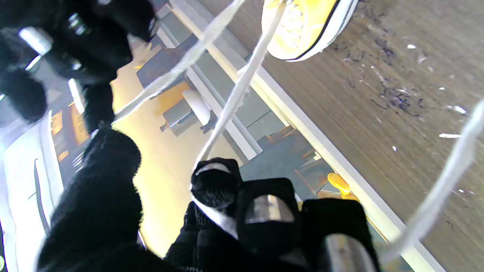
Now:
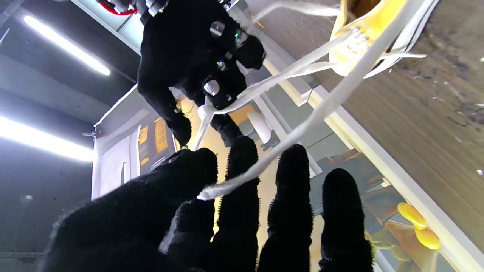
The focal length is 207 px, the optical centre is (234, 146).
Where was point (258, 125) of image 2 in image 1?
[195, 105]
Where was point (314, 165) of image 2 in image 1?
[254, 145]
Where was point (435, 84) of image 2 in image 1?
[363, 68]
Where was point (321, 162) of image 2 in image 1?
[261, 141]
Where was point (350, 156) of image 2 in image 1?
[286, 134]
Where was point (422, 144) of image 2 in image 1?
[348, 122]
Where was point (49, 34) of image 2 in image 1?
out of view
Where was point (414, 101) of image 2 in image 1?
[342, 82]
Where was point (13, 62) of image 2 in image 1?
out of view
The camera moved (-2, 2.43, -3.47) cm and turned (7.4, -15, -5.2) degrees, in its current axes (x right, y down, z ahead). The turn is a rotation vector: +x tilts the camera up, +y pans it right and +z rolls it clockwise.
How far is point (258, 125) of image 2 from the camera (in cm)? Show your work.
In image 1: (195, 105)
Lens distortion: small
Corrected for the turn = (195, 105) rotated by (-7.4, 15, 5.2) degrees = (252, 132)
Disparity in y = 132 - 125 = 7 px, too small to triangulate
Depth ~ 66.5 cm
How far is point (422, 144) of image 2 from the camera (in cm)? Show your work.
In image 1: (348, 122)
Lens distortion: small
Corrected for the turn = (348, 122) rotated by (-7.4, 15, 5.2) degrees = (433, 162)
Disparity in y = 162 - 144 = 18 px
Pixels from centre = 162 - 146 = 16 px
Depth = (focal length * move down - pixels from centre * move ahead) / disparity = (207 * 2.43 - 16 * (-3.47)) / 18 = (503.01 - (-55.52)) / 18 = 558.53 / 18 = 31.0 cm
